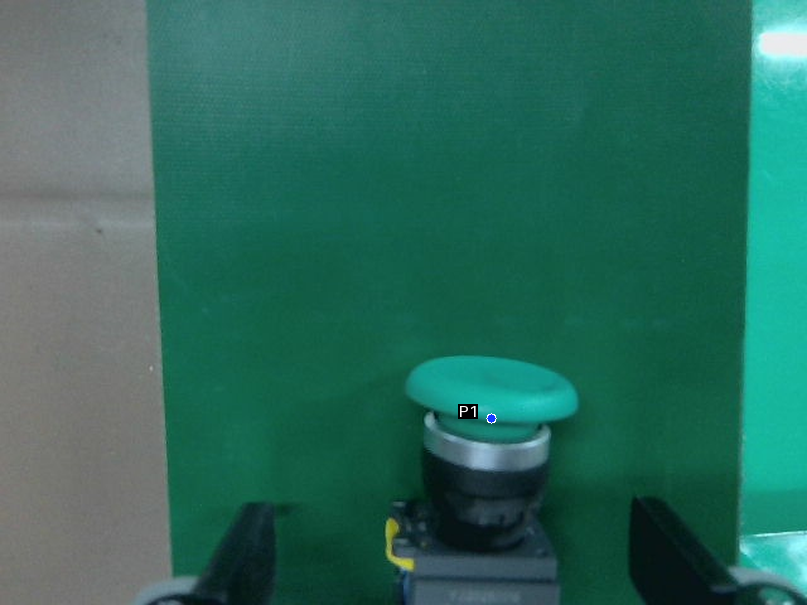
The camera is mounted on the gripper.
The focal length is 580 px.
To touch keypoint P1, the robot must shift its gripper 0.8 cm to the right, 3.4 cm up and 2.2 cm back.
